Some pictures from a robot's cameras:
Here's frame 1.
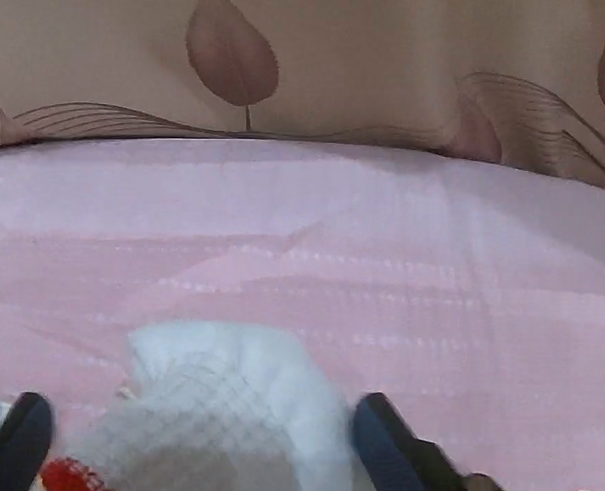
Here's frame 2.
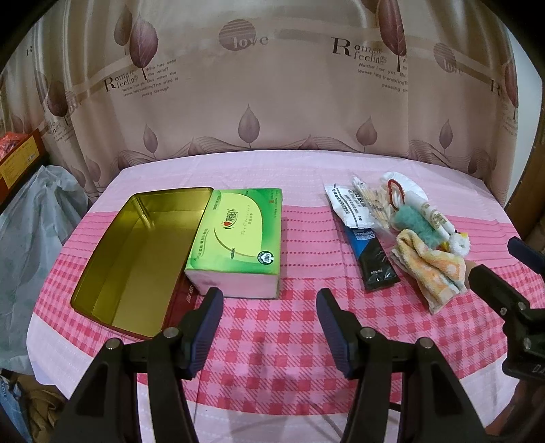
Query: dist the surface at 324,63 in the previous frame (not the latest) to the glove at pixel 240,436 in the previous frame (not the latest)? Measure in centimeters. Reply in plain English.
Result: Straight-line distance, the surface at 324,63 in the previous frame (not the latest) to the glove at pixel 240,436 in the previous frame (not the latest): 18.7 cm.
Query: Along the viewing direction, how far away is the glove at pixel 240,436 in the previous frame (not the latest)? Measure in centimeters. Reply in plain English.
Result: The camera sees the glove at pixel 240,436 in the previous frame (not the latest) at a depth of 9.1 cm.
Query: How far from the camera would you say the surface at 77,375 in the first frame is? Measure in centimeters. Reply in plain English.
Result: By my estimate, the surface at 77,375 in the first frame is 14.2 cm from the camera.
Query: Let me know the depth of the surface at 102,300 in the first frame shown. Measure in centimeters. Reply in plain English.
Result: Along the camera's viewing axis, the surface at 102,300 in the first frame shown is 16.7 cm out.
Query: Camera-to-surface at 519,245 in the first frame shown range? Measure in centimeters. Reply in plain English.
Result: From where the picture was taken, the surface at 519,245 in the first frame shown is about 21.6 cm away.
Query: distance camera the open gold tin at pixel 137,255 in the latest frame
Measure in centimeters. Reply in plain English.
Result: The z-distance from the camera to the open gold tin at pixel 137,255 in the latest frame is 29.5 cm.
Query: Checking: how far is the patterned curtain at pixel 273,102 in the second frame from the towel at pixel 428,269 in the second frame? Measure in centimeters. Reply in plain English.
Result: The real-world distance between the patterned curtain at pixel 273,102 in the second frame and the towel at pixel 428,269 in the second frame is approximately 43.5 cm.
